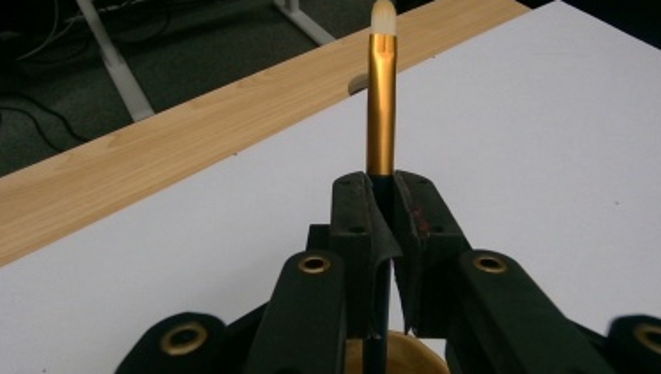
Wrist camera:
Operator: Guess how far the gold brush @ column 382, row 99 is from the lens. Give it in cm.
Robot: Close to 11.7 cm.
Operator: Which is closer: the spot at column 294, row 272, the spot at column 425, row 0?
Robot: The spot at column 294, row 272, it seems.
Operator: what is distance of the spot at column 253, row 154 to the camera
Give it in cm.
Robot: It's roughly 28.0 cm from the lens.
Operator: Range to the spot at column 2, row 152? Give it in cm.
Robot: Looks like 120.9 cm.
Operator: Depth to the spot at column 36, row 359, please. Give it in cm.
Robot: The camera is 19.9 cm from the spot at column 36, row 359.
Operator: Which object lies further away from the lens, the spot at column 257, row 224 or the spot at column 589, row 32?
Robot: The spot at column 589, row 32, it's more distant.
